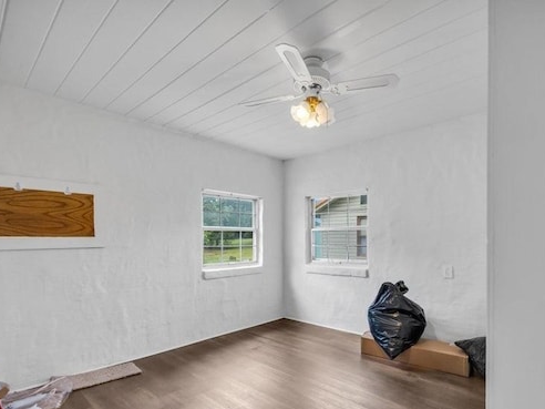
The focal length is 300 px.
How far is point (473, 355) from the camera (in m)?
2.684
